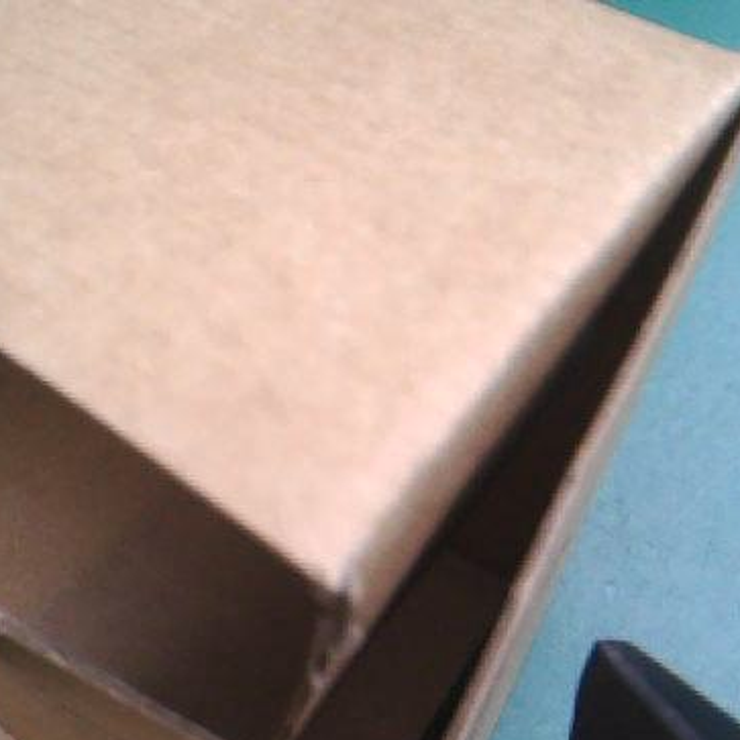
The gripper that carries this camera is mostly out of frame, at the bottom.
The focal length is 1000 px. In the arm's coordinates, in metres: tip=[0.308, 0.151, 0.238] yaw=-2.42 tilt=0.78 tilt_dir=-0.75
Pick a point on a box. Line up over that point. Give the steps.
Box: pixel (196, 351)
Where the gripper would land: (280, 706)
Error right in the picture ≈ -0.003 m
Error up in the picture ≈ 0.019 m
Picture right, in the arm's axes = (cos(yaw), sin(yaw)) = (cos(-2.42), sin(-2.42)) = (-0.751, -0.661)
Picture up, in the arm's axes = (-sin(yaw), cos(yaw)) = (0.661, -0.751)
Move = error right · picture right + error up · picture up = -0.003 · (-0.751, -0.661) + 0.019 · (0.661, -0.751) = (0.015, -0.012) m
New position = tip + move = (0.308, 0.151) + (0.015, -0.012) = (0.323, 0.139) m
Distance to move = √(0.015² + (-0.012)²) = 0.019 m
Lined up already (within 0.02 m)? 0.019 < 0.02, so yes
